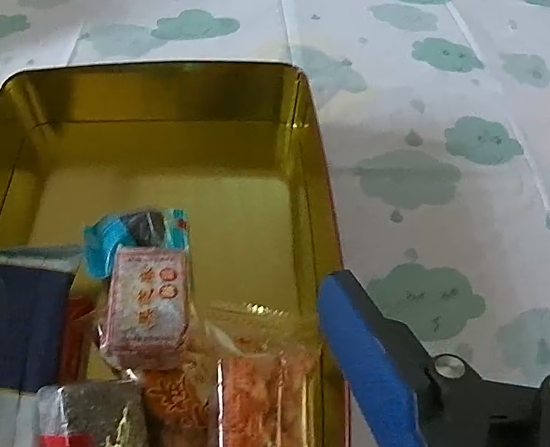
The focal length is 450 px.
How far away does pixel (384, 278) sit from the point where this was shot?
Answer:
9.3 inches
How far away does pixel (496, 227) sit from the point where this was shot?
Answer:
10.2 inches
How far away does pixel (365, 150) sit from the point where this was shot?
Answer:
11.0 inches
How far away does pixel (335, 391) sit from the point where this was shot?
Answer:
6.7 inches
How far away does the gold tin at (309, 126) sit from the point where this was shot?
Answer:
9.0 inches
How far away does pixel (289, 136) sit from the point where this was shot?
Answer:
10.8 inches
